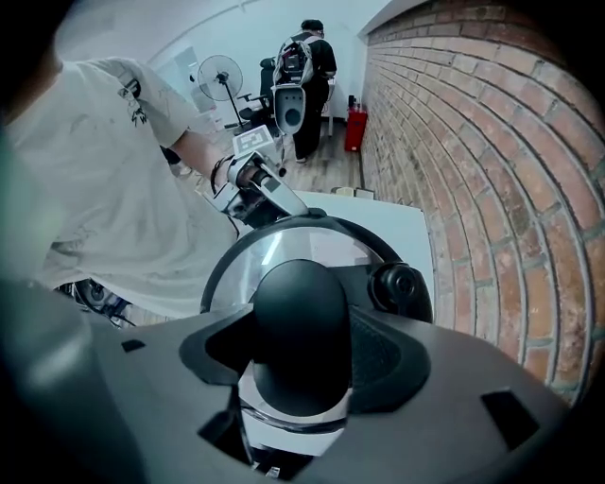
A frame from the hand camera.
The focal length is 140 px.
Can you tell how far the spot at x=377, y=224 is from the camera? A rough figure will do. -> Roughly 40 centimeters.
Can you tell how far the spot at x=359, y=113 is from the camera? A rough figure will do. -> Roughly 120 centimeters.
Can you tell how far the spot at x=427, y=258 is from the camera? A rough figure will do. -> Roughly 34 centimeters.
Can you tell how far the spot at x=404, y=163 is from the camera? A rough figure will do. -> Roughly 55 centimeters.
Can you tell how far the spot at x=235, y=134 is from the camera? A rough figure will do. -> Roughly 219 centimeters.
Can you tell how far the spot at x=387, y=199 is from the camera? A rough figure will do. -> Roughly 75 centimeters.
